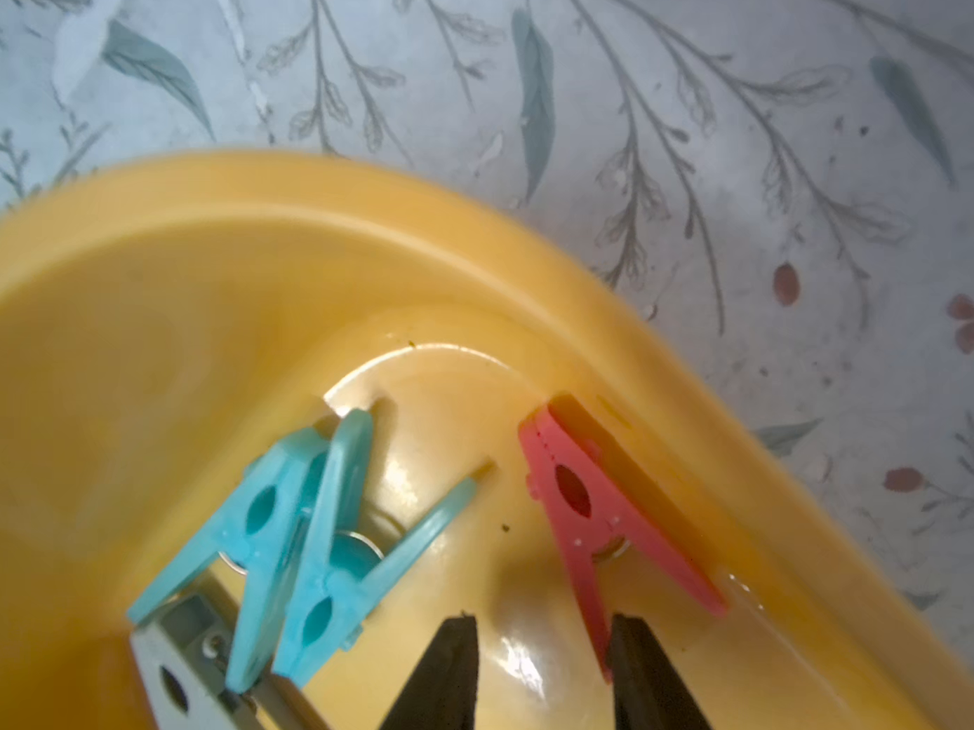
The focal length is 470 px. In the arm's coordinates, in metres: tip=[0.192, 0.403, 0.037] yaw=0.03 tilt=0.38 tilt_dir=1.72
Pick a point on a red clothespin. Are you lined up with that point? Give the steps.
Red clothespin: pixel (591, 522)
Going straight down, the gripper lands at: (547, 608)
Offset right in the image ~ 0.010 m
Offset up in the image ~ 0.024 m
Image right, in the arm's axes = (cos(yaw), sin(yaw)) = (cos(0.03), sin(0.03)) = (1.000, 0.030)
Image up, in the arm's axes = (-sin(yaw), cos(yaw)) = (-0.030, 1.000)
Move = offset right * image right + offset up * image up = 0.010 * (1.000, 0.030) + 0.024 * (-0.030, 1.000) = (0.009, 0.024) m
Goal = tip + move = (0.192, 0.403) + (0.009, 0.024) = (0.201, 0.427) m
Distance to move = sqrt(0.009**2 + 0.024**2) = 0.026 m
Lined up (within 0.02 m)? 0.026 >= 0.02, so no
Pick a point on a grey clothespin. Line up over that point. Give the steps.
Grey clothespin: pixel (215, 703)
Going straight down, the gripper lands at: (547, 608)
Offset right in the image ~ -0.072 m
Offset up in the image ~ -0.017 m
Image right, in the arm's axes = (cos(yaw), sin(yaw)) = (cos(0.03), sin(0.03)) = (1.000, 0.030)
Image up, in the arm's axes = (-sin(yaw), cos(yaw)) = (-0.030, 1.000)
Move = offset right * image right + offset up * image up = -0.072 * (1.000, 0.030) + (-0.017) * (-0.030, 1.000) = (-0.071, -0.019) m
Goal = tip + move = (0.192, 0.403) + (-0.071, -0.019) = (0.121, 0.384) m
Distance to move = sqrt((-0.071)**2 + (-0.019)**2) = 0.073 m
Lined up before moving (within 0.02 m)? 0.073 >= 0.02, so no
